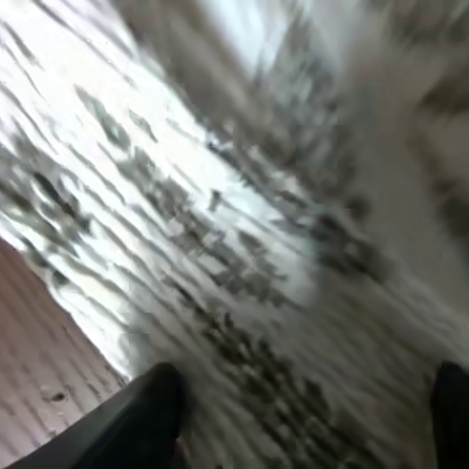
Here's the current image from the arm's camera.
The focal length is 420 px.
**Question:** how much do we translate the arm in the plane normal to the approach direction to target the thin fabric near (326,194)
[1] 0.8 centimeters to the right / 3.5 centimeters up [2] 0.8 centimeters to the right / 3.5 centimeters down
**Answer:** 1

